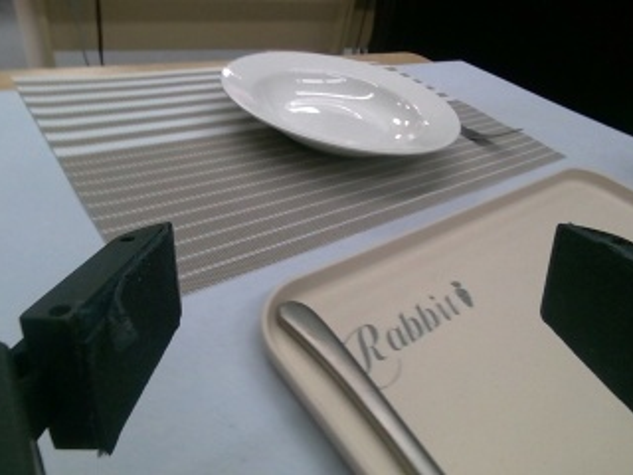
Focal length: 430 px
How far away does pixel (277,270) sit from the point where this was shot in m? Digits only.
0.244
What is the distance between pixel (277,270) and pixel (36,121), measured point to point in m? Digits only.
0.227
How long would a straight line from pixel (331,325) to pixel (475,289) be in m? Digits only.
0.099
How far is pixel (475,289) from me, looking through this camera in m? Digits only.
0.258
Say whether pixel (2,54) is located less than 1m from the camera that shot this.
No.
